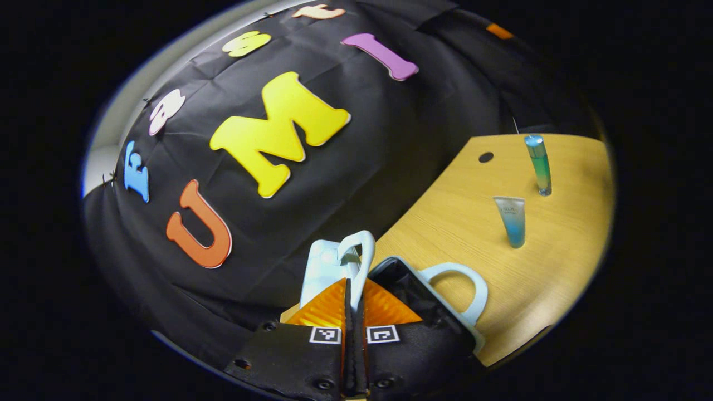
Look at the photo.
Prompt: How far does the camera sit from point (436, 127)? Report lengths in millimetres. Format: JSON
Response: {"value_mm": 512}

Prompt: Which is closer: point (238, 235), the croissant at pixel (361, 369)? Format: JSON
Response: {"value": null}

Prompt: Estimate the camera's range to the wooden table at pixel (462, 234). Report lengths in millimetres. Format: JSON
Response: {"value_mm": 341}

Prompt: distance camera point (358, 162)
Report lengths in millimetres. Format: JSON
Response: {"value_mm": 474}

